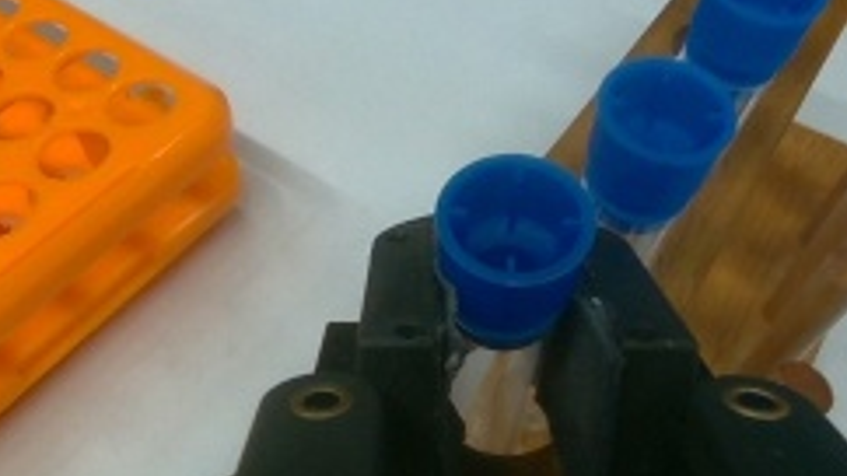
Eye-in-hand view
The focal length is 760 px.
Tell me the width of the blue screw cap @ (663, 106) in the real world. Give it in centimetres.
~1.2 centimetres
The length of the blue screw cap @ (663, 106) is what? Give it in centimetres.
~1.7 centimetres
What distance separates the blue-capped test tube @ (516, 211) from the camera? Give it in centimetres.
~8.7 centimetres
